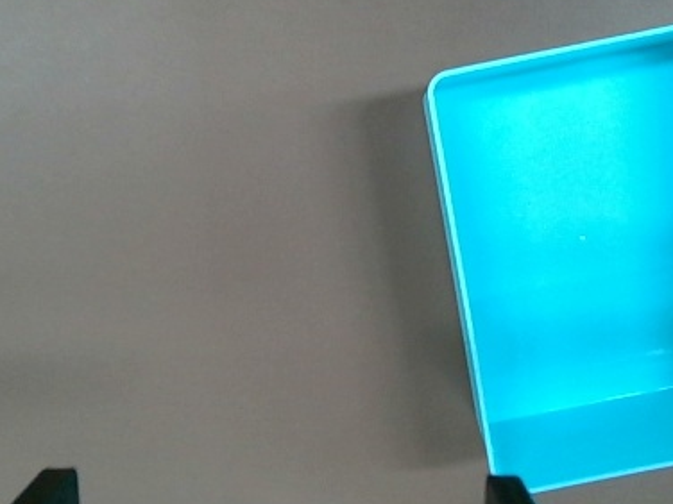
distance between pixel (219, 490) and pixel (369, 222) (metres) ... 0.279
distance camera to pixel (280, 202) (metres) ... 0.577
pixel (272, 99) range from camera (metres) ... 0.561
pixel (369, 222) depth value (metres) ... 0.581
pixel (315, 245) observed depth (metres) ... 0.585
lens-to-pixel (185, 4) distance (metres) ... 0.546
pixel (595, 251) depth value (metres) ... 0.587
range to pixel (219, 490) (metres) ... 0.627
